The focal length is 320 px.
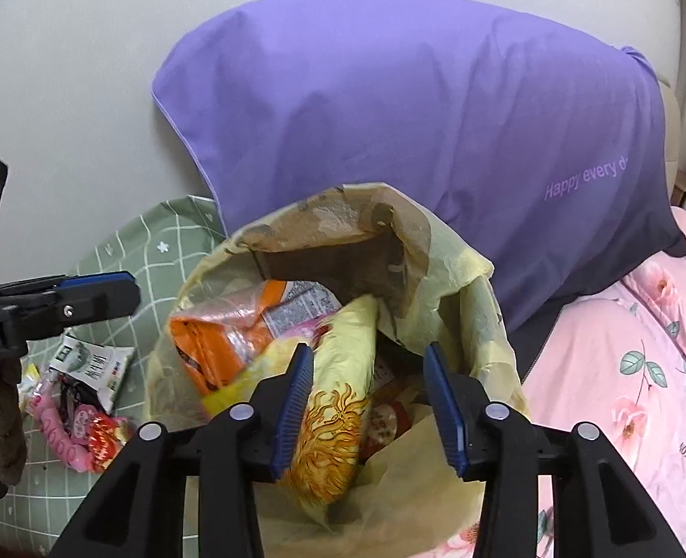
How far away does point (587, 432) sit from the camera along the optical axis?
0.06 m

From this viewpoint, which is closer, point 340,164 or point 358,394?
point 358,394

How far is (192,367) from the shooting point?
18.5 cm

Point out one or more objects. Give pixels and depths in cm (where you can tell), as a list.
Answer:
- large purple fabric pillow [418, 123]: 26.8 cm
- green grid-patterned sheet [126, 246]: 35.0 cm
- pink floral quilt [674, 390]

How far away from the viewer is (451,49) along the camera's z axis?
9.89 inches

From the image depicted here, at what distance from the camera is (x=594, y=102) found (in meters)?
0.33

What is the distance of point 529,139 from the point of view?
0.32 metres

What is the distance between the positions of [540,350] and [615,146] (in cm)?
40.1

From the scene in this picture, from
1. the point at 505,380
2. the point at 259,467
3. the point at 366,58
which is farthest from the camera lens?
the point at 366,58

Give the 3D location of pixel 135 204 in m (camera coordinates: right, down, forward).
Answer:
(-0.283, -0.097, 0.354)

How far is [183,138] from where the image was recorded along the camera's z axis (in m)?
0.28

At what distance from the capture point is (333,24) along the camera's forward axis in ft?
0.78

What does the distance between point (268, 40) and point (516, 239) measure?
1.287 feet

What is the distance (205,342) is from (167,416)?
56mm

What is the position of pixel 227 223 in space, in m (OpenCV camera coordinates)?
(-0.119, -0.056, 0.306)

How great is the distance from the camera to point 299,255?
0.22 metres

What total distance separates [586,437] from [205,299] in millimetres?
236

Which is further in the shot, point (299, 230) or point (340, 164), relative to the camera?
point (340, 164)
